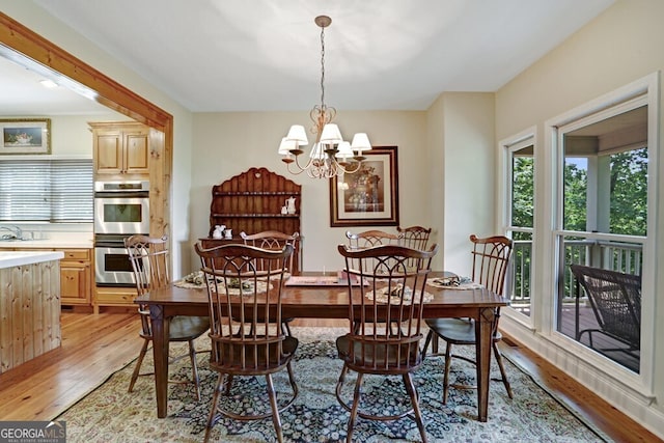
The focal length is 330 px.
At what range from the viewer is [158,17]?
236cm

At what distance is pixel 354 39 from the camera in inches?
104

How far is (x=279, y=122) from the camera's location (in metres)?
4.51

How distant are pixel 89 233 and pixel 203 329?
135 inches

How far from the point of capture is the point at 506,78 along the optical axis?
11.3 ft

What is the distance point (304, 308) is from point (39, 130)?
4972mm

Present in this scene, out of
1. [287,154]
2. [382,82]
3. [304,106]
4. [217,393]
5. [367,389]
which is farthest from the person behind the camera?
[304,106]

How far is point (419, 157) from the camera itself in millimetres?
4473

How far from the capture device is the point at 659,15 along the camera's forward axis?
188 centimetres

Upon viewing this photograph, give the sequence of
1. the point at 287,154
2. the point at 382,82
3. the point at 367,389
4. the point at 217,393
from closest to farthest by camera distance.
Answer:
the point at 217,393 → the point at 367,389 → the point at 287,154 → the point at 382,82

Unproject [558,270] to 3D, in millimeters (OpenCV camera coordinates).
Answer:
(1999, 430, 2871)

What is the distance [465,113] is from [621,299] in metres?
2.44

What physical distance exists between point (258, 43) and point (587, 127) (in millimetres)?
2718

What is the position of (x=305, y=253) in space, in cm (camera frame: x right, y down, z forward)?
(-37, 45, 454)

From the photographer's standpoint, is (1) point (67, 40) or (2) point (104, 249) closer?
(1) point (67, 40)

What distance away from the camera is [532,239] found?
318 cm

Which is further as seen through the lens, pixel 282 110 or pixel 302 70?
pixel 282 110

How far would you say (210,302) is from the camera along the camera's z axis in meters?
1.70

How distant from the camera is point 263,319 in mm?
2078

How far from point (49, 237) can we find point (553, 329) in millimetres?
6177

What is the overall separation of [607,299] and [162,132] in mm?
4586

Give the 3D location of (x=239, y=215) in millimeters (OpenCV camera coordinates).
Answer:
(-1243, -83, 4359)

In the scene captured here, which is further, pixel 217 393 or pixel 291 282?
pixel 291 282
